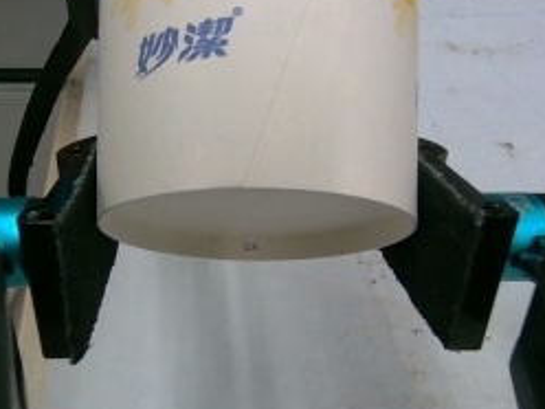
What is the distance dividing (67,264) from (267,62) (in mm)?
46

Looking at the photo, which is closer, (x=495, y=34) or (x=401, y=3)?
(x=401, y=3)

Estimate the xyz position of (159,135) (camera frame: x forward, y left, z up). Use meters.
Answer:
(0.072, 0.017, 0.011)

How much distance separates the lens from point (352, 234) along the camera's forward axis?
0.310 feet

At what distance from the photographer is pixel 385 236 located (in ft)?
0.31

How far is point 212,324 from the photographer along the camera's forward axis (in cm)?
20.1

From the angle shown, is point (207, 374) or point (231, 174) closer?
point (231, 174)

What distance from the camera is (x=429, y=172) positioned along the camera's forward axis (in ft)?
0.31

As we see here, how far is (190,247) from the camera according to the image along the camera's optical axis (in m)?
0.10

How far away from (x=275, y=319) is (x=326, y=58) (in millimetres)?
153

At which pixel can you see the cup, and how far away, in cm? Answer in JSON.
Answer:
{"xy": [260, 73], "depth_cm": 6.9}

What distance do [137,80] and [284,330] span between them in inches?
5.91

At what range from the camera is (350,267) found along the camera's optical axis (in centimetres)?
23.0

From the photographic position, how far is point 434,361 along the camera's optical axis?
0.20 m

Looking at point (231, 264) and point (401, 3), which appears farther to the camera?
point (231, 264)

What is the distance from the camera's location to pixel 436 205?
91 mm

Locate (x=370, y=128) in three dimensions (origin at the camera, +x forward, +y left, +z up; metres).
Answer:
(0.075, -0.014, 0.011)

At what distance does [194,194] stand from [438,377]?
0.16 m
